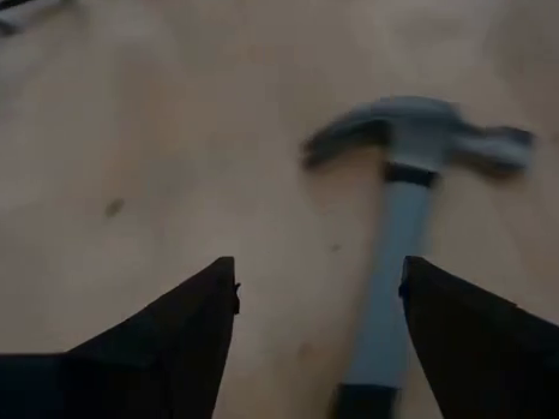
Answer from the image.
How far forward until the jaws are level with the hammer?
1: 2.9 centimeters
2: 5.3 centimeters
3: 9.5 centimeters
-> 3: 9.5 centimeters
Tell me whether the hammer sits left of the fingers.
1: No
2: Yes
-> 1: No
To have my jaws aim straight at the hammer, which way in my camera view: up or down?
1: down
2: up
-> 2: up
